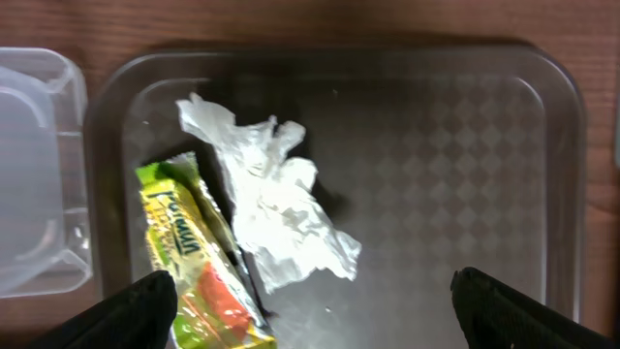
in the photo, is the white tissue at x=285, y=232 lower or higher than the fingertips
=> higher
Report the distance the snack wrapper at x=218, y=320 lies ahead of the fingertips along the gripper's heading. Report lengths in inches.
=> 2.4 inches
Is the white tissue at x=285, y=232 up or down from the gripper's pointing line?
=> down
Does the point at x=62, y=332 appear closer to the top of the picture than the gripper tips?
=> no
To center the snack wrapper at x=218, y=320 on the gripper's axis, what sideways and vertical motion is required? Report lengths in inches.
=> 2.2 inches to the left and 3.6 inches down
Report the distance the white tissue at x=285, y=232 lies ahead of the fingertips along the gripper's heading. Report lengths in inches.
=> 2.9 inches
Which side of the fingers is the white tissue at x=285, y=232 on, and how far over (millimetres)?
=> 14 millimetres to the left
